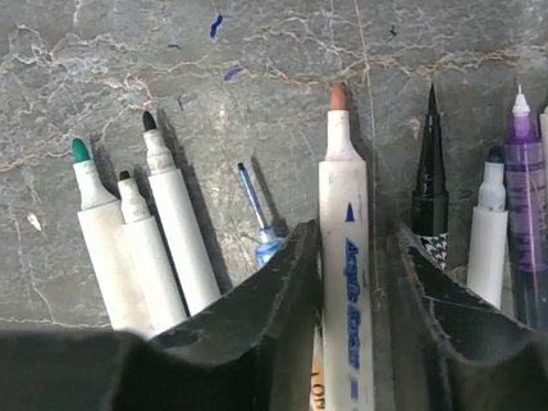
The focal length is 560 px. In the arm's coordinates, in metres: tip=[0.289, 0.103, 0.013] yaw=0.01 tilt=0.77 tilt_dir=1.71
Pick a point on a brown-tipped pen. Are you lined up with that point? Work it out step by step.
Brown-tipped pen: pixel (341, 170)
Spot straight below the gripper: (352, 232)
Error right in the image ≈ -0.003 m
Error up in the image ≈ 0.018 m
Image right, in the arm's axes = (cos(yaw), sin(yaw)) = (cos(0.01), sin(0.01)) = (1.000, 0.010)
Image up, in the arm's axes = (-sin(yaw), cos(yaw)) = (-0.010, 1.000)
Move = error right × image right + error up × image up = -0.003 × (1.000, 0.010) + 0.018 × (-0.010, 1.000) = (-0.003, 0.018) m
New position = tip + move = (0.289, 0.103) + (-0.003, 0.018) = (0.286, 0.121) m
Length of the move = √((-0.003)² + 0.018²) = 0.018 m
Lined up (within 0.02 m)? 0.018 < 0.02, so yes
